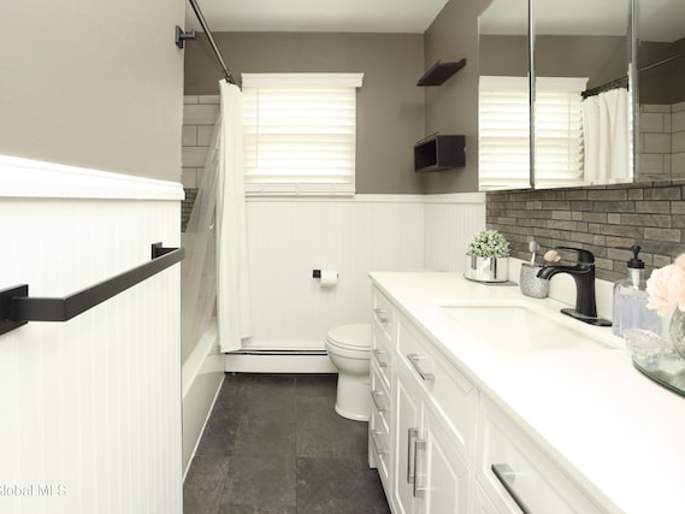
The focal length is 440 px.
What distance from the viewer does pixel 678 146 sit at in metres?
1.00

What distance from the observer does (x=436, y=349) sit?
42.8 inches

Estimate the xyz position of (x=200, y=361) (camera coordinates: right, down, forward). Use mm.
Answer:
(-738, 544, 2249)

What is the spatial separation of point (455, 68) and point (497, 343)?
1.71 m

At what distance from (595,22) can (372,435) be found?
5.63 feet

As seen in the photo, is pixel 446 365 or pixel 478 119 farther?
pixel 478 119

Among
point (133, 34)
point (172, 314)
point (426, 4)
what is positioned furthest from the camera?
point (426, 4)

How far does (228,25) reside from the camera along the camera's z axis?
114 inches

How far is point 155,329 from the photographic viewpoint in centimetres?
109

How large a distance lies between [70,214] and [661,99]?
1261 mm

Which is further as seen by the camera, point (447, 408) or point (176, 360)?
point (176, 360)

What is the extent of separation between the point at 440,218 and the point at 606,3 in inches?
64.1

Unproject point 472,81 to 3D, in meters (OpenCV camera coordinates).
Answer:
(0.67, -0.91, 2.29)

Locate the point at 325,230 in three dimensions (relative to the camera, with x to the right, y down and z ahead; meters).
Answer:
(-0.12, -0.19, 3.08)

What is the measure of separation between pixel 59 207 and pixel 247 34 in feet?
9.10

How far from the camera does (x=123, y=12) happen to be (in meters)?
0.85

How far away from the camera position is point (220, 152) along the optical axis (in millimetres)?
2673

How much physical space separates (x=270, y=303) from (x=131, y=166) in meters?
2.23

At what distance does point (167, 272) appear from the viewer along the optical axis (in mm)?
1183

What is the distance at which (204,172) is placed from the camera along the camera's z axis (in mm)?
2627

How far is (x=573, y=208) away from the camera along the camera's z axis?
1518 mm

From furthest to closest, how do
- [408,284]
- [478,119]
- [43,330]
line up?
[478,119] → [408,284] → [43,330]

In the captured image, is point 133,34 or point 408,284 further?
point 408,284
